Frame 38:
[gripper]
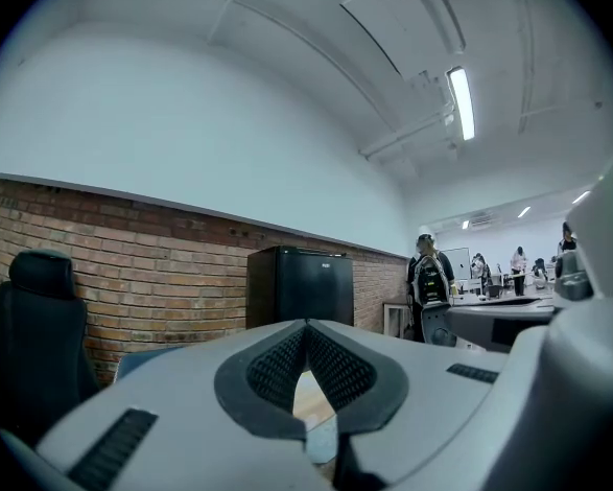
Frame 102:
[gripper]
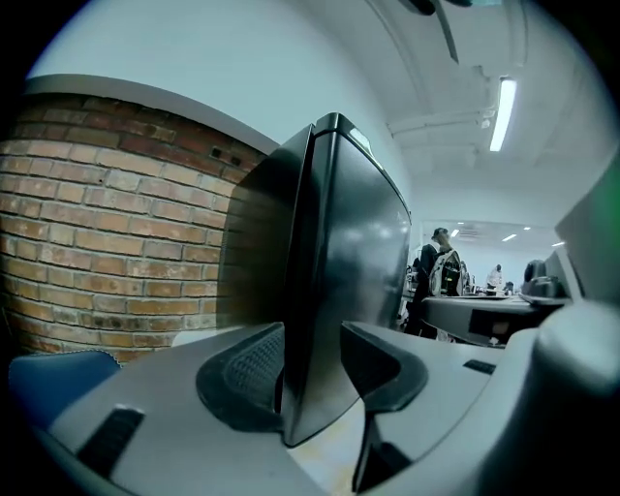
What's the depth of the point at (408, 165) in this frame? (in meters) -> 2.37
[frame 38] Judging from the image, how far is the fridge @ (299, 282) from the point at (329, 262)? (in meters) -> 0.18
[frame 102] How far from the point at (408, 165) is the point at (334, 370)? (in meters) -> 3.44
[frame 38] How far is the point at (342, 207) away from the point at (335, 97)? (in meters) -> 1.46
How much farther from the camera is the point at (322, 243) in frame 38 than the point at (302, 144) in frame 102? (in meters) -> 1.24
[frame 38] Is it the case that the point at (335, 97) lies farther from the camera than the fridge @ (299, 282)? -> yes
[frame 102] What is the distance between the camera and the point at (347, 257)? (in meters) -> 0.16
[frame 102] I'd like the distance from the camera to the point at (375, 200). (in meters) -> 0.18
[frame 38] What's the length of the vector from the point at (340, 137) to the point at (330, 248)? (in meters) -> 1.43
